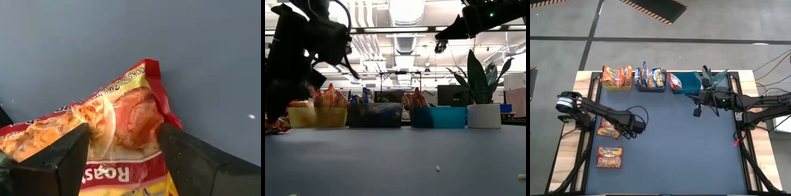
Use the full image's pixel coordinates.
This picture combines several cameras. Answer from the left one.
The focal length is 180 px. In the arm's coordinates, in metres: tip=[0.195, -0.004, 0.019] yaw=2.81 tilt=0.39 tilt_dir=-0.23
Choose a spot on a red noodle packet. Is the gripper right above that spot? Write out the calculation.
Red noodle packet: at (123, 122)
Going straight down, the gripper lands at: (124, 130)
Gap right in the image ≈ 0.001 m
Gap up in the image ≈ 0.011 m
Image right, in the arm's axes = (cos(yaw), sin(yaw)) = (cos(2.81), sin(2.81)) = (-0.946, 0.326)
Image up, in the arm's axes = (-sin(yaw), cos(yaw)) = (-0.326, -0.946)
Move = gap right × image right + gap up × image up = 0.001 × (-0.946, 0.326) + 0.011 × (-0.326, -0.946) = (-0.005, -0.010) m
Target = tip + move = (0.195, -0.004) + (-0.005, -0.010) = (0.190, -0.014) m
Length of the move = √((-0.005)² + (-0.010)²) = 0.011 m
Lined up (within 0.02 m)? 0.011 < 0.02, so yes
